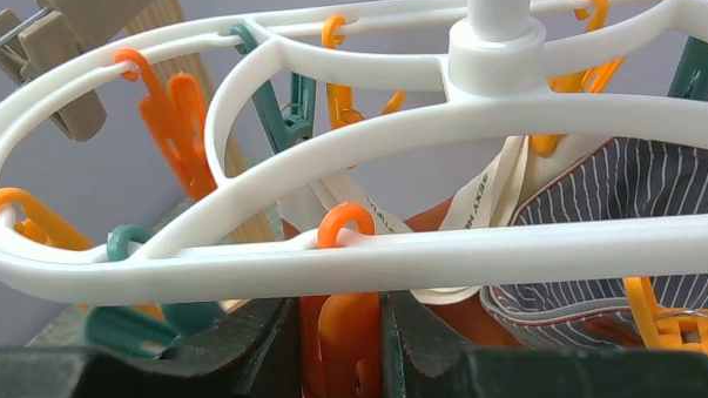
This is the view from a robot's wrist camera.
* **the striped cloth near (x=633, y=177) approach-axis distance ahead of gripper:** 63 millimeters.
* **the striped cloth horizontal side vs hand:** Right.
